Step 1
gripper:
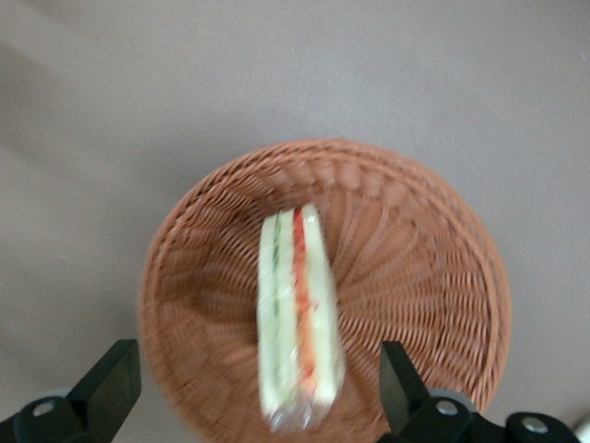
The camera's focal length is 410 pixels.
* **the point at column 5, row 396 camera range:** 419 mm
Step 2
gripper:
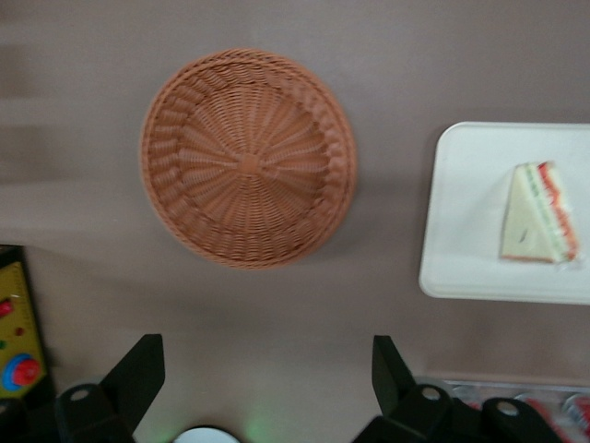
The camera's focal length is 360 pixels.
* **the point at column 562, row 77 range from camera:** 465 mm
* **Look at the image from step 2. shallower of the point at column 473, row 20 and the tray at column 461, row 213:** the point at column 473, row 20
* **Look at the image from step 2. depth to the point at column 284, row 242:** 533 mm
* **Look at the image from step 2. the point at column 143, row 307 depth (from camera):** 624 mm
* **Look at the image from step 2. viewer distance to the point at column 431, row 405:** 98 mm
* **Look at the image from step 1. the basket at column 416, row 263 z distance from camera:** 351 mm
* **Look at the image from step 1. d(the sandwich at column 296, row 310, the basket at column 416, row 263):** 127 mm
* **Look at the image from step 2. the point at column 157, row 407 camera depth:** 693 mm
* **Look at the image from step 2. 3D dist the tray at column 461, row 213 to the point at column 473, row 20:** 255 mm
